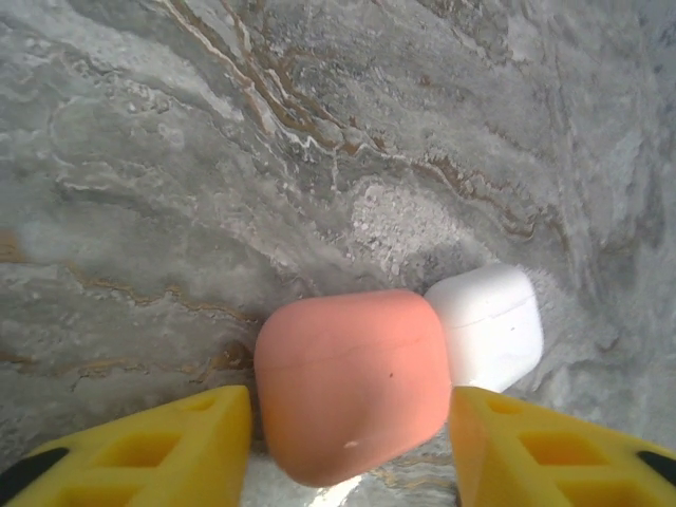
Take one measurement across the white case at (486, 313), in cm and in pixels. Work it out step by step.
True span: about 4.3 cm
Edge pixels: (472, 271), (510, 385)
Span in the image = sqrt((510 - 472)^2 + (385 - 271)^2) = 120 px
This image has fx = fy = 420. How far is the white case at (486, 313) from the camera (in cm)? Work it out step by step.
Depth = focal length * true span / span in the image = 420 * 4.3 / 120 = 15.1 cm
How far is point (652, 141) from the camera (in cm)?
41.8
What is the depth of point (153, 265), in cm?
9.5
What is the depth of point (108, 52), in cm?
9.7
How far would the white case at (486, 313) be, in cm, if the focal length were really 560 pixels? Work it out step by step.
Depth = focal length * true span / span in the image = 560 * 4.3 / 120 = 20.1 cm
